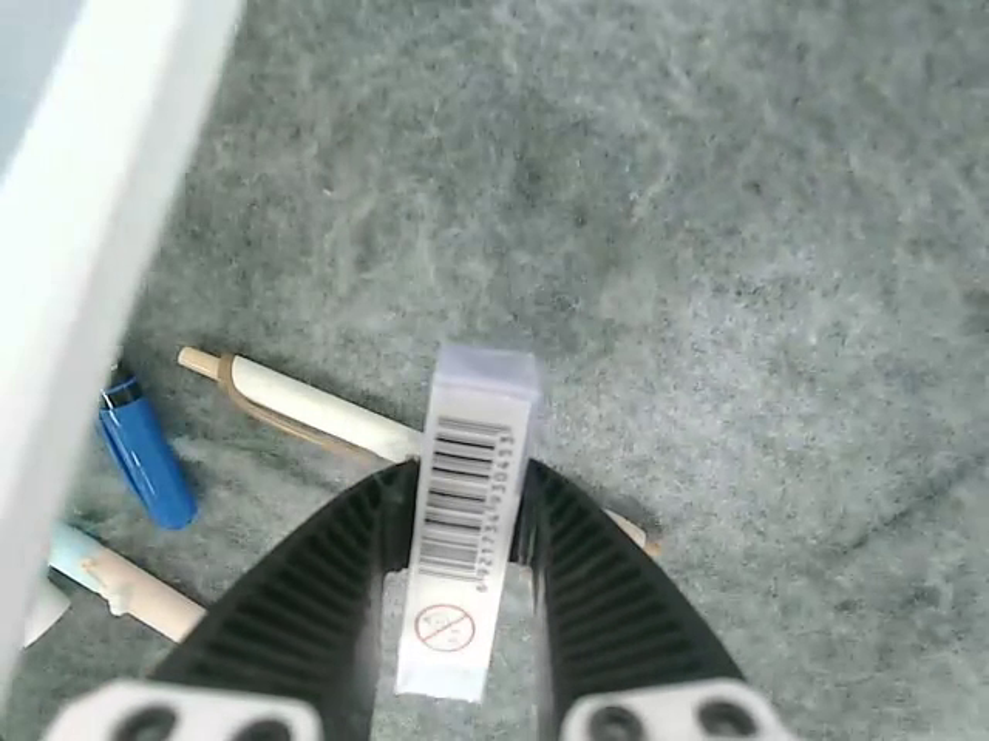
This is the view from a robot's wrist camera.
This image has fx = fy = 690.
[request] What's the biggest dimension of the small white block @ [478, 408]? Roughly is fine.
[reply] around 7 cm
